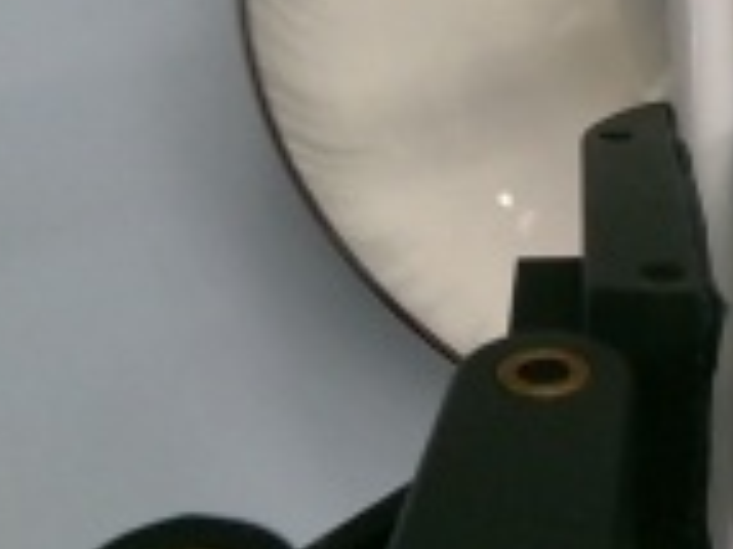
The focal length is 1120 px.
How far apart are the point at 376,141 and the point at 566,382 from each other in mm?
150

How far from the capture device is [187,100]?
0.228 m

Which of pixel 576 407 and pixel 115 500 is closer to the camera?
pixel 576 407

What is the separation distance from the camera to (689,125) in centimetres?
9.7

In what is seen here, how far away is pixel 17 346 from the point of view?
20.9 cm

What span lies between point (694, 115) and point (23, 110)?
0.516 feet

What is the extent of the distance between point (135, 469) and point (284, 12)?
85 millimetres

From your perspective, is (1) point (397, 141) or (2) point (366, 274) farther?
(1) point (397, 141)

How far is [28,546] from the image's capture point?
19.9 cm

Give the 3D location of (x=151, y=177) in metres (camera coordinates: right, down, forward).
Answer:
(-0.039, -0.019, 0.222)

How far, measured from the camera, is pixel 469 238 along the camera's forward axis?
0.214 m

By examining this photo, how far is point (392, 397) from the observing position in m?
0.212

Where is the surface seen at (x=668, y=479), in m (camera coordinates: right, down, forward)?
(0.022, 0.015, 0.079)

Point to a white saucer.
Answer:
(387, 2)

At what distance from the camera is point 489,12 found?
0.765 ft

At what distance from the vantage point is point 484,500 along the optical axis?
63 millimetres

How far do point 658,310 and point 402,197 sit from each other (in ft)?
0.461

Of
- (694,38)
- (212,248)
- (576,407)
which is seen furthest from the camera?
(212,248)
